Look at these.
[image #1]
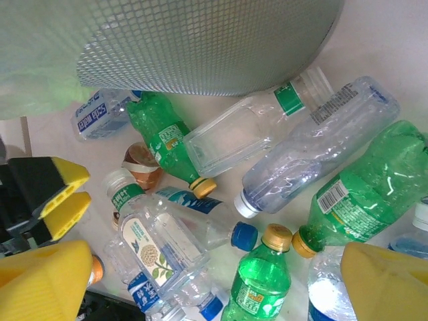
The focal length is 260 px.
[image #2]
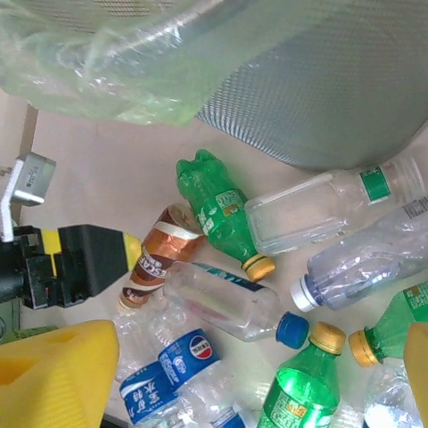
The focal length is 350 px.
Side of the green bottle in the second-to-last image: right.
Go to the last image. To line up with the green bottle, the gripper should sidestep right.
